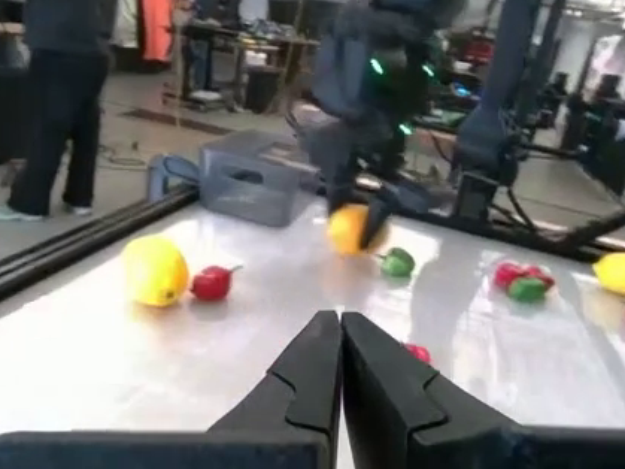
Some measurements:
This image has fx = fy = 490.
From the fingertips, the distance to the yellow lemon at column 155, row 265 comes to 302 millimeters.
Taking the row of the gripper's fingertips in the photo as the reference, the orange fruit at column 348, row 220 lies above it.
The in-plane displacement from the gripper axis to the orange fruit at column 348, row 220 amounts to 43 millimeters right and 98 millimeters down.
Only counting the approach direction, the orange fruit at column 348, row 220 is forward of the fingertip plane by 432 millimeters.
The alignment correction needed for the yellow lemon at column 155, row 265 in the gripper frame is 126 millimeters left and 86 millimeters down.
